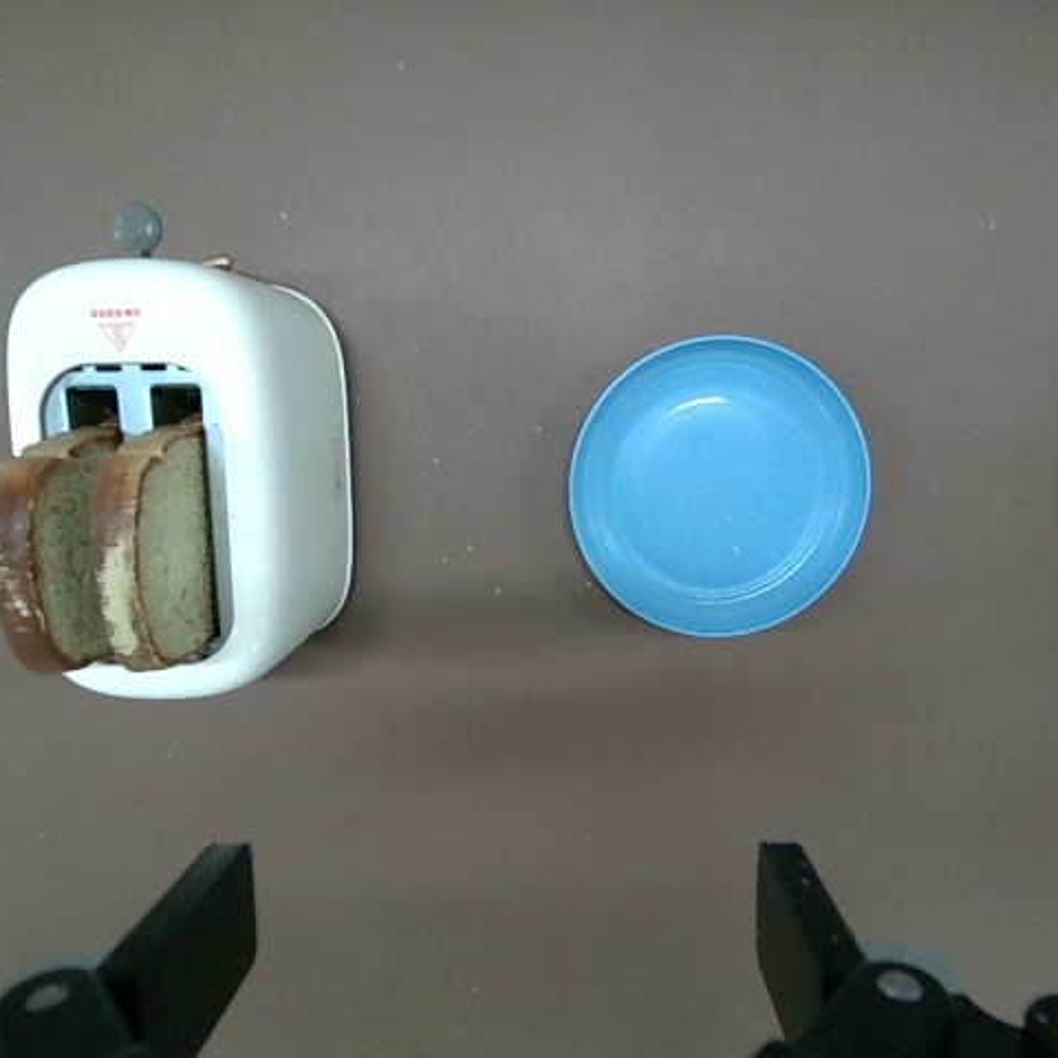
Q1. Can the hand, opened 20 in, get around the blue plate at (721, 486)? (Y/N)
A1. Y.

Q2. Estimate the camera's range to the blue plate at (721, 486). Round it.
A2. About 23 in.

